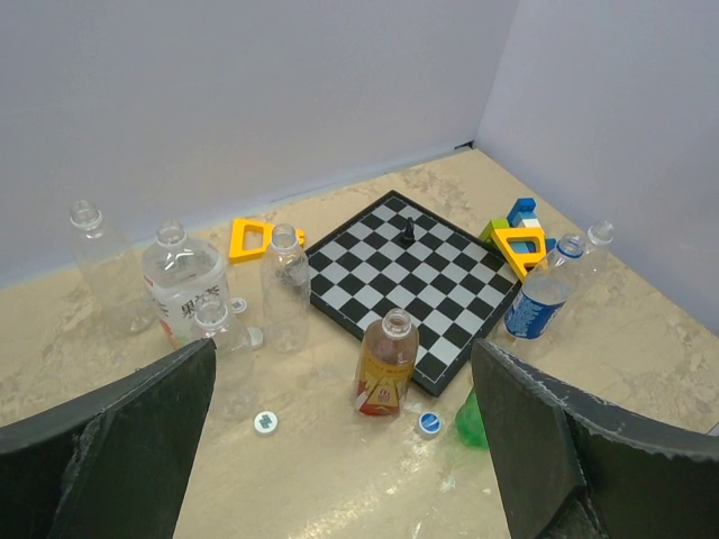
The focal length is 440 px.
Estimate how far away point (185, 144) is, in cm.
69.1
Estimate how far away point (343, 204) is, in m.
0.863
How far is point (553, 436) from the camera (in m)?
0.084
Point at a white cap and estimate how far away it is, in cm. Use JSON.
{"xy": [265, 420], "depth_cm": 55.0}
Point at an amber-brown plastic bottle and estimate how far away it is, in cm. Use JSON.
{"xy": [390, 343], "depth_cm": 47.1}
